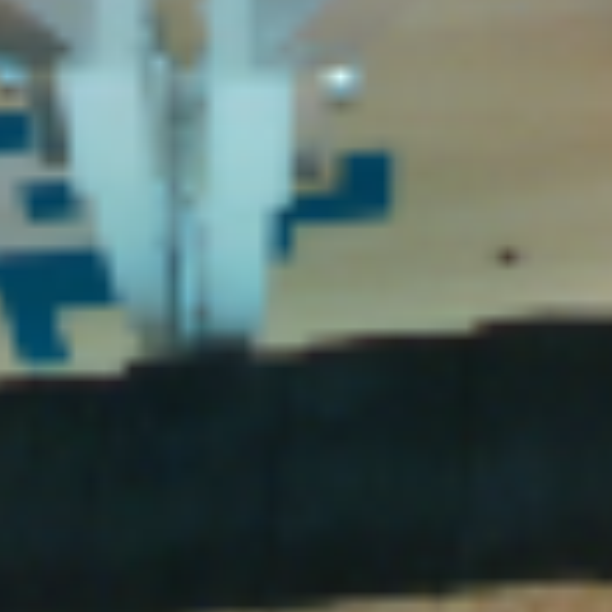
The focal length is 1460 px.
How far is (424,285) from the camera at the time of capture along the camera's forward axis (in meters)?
0.25

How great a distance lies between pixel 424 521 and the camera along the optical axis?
15.5cm

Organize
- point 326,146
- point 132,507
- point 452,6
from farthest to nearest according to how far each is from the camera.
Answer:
1. point 326,146
2. point 452,6
3. point 132,507

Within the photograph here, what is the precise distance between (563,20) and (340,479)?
8.3cm

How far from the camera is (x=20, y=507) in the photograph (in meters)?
0.15

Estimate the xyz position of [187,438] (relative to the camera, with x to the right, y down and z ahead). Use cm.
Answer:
(-1.3, 1.4, 15.4)

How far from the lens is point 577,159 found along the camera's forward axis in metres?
0.23

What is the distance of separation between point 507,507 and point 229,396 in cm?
3.2

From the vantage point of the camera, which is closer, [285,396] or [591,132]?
[285,396]

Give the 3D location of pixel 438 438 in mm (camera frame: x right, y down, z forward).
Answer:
(14, 14, 154)

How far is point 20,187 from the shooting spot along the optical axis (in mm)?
219

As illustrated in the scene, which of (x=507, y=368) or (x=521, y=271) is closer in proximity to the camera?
(x=507, y=368)

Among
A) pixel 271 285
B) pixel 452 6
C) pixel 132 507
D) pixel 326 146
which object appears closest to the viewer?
pixel 132 507

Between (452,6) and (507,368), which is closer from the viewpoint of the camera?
(507,368)

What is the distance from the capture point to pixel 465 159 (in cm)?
22.5

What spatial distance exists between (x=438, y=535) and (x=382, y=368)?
0.02 meters

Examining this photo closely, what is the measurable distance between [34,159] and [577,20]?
0.262 ft

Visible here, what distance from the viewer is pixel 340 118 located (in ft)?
0.70

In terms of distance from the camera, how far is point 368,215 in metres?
0.23

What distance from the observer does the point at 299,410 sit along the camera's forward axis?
15.6cm

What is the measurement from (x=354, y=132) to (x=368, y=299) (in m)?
0.04

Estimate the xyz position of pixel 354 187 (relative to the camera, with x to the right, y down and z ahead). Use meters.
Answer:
(0.008, -0.018, 0.228)
